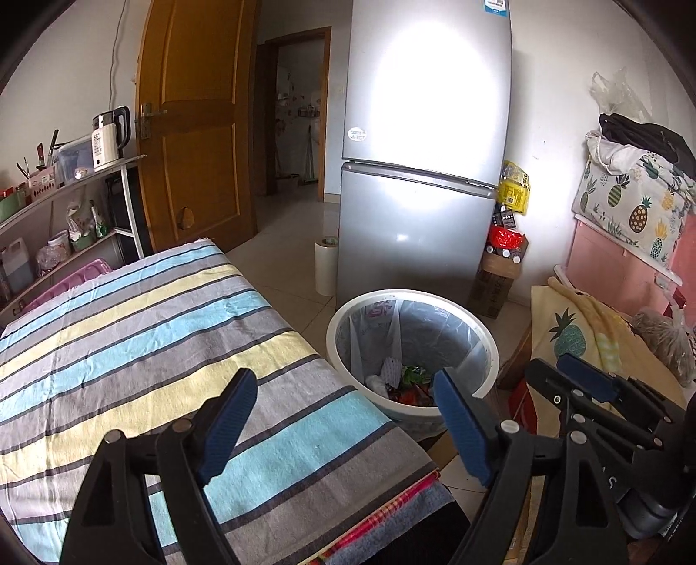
Question: At which pixel can you see the striped-cloth bench, and how far away, in mm? It may not be in the frame, in which case answer None.
Answer: column 131, row 330, 266 millimeters

